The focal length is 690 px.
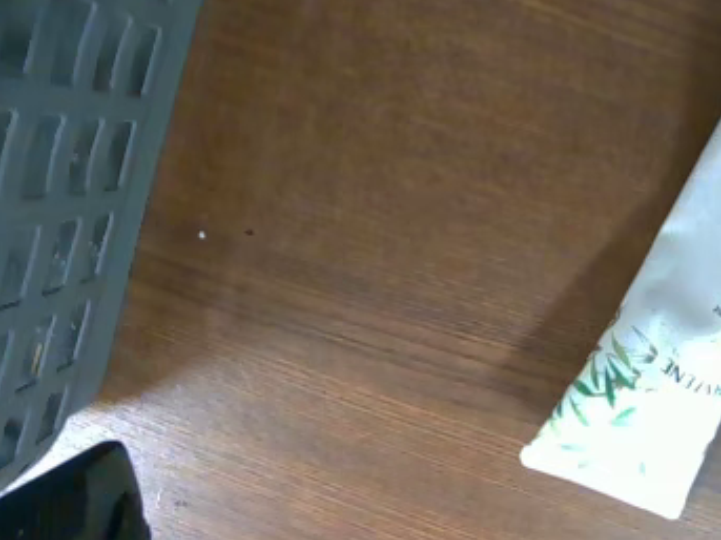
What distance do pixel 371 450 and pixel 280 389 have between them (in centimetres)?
4.9

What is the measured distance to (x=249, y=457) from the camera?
331 mm

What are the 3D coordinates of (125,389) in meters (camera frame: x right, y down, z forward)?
(-0.107, 0.055, 0.343)

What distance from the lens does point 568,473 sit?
266 mm

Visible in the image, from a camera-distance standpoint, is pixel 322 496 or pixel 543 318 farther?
pixel 322 496

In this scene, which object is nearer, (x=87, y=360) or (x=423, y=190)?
(x=423, y=190)

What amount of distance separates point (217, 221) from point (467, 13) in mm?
144

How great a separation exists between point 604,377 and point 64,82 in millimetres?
215

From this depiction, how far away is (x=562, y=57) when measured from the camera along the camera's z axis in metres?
0.271

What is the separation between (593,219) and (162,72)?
19.0 centimetres

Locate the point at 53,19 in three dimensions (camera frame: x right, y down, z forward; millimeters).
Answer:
(-88, -73, 212)

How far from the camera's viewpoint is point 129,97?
274 mm

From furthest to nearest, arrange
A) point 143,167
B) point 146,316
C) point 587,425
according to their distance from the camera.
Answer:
point 146,316 > point 143,167 > point 587,425

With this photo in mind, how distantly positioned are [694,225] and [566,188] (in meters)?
0.056

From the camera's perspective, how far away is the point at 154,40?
0.280 m

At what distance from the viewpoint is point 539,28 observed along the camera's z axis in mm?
273

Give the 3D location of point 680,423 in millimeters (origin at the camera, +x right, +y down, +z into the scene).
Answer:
(121, 59, 245)

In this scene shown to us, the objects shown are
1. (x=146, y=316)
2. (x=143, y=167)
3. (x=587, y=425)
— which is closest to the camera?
(x=587, y=425)

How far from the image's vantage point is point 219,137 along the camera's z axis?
31.6cm

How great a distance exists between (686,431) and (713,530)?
6.7cm

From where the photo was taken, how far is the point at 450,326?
298 mm

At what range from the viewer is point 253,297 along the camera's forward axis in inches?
12.63
